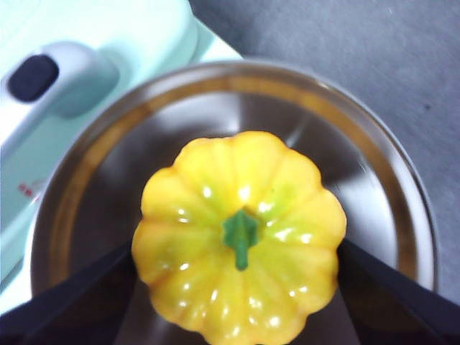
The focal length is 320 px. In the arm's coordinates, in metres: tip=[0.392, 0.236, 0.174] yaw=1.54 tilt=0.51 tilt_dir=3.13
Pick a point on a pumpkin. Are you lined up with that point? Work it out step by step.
Pumpkin: pixel (237, 236)
Spot straight below the gripper: (238, 249)
Error right in the picture: about 0.000 m
Error up in the picture: about 0.006 m
Picture right, in the arm's axes = (cos(yaw), sin(yaw)) = (cos(1.54), sin(1.54)) = (0.031, 1.000)
Picture up, in the arm's axes = (-sin(yaw), cos(yaw)) = (-1.000, 0.031)
Move = error right * picture right + error up * picture up = 0.000 * (0.031, 1.000) + 0.006 * (-1.000, 0.031) = (-0.006, 0.000) m
Target = tip + move = (0.392, 0.236) + (-0.006, 0.000) = (0.386, 0.236) m
Distance to move = sqrt((-0.006)^2 + 0.000^2) = 0.006 m
Lined up (within 0.02 m)? 0.006 < 0.02, so yes
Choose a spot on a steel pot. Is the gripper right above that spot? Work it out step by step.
Steel pot: pixel (402, 187)
Spot straight below the gripper: (238, 249)
Error right in the picture: about 0.060 m
Error up in the picture: about 0.023 m
Picture right, in the arm's axes = (cos(yaw), sin(yaw)) = (cos(1.54), sin(1.54)) = (0.031, 1.000)
Picture up, in the arm's axes = (-sin(yaw), cos(yaw)) = (-1.000, 0.031)
Move = error right * picture right + error up * picture up = 0.060 * (0.031, 1.000) + 0.023 * (-1.000, 0.031) = (-0.021, 0.061) m
Target = tip + move = (0.392, 0.236) + (-0.021, 0.061) = (0.371, 0.297) m
Distance to move = sqrt((-0.021)^2 + 0.061^2) = 0.065 m
Lined up (within 0.02 m)? 0.065 >= 0.02, so no
